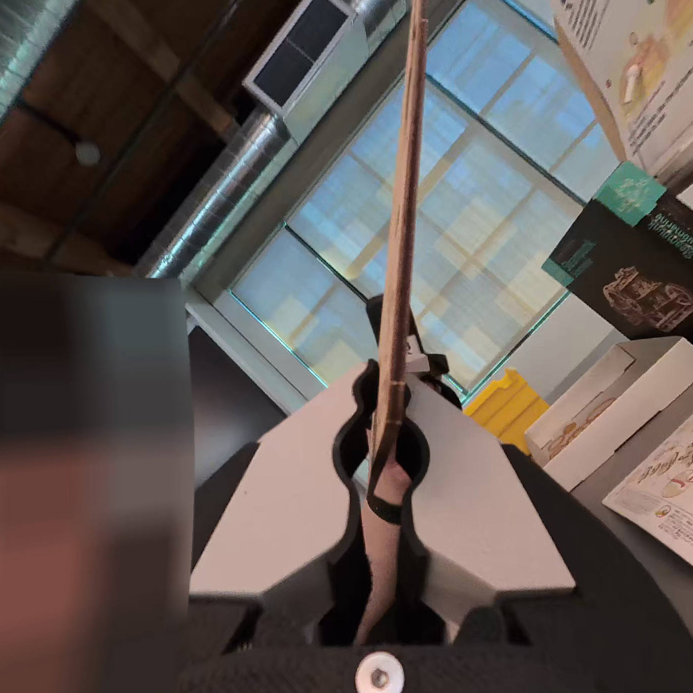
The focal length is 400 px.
Measured in 3D, the distance from the wooden sheet seen at column 406, row 208 to the yellow bin seen at column 505, row 406 is 1.7 ft.
Relative to the camera, the wooden sheet seen at column 406, row 208 sits at a depth of 0.3 ft.
Looking through the camera, the yellow bin seen at column 505, row 406 is about 1.8 ft away.
Relative to the camera, the spot at column 443, row 347 sits at a depth of 10.2 ft.
Of the spot at column 452, row 154 and the spot at column 491, row 561, the camera is farther from the spot at column 452, row 154.
In camera coordinates, the spot at column 362, row 345 has a depth of 10.8 ft.
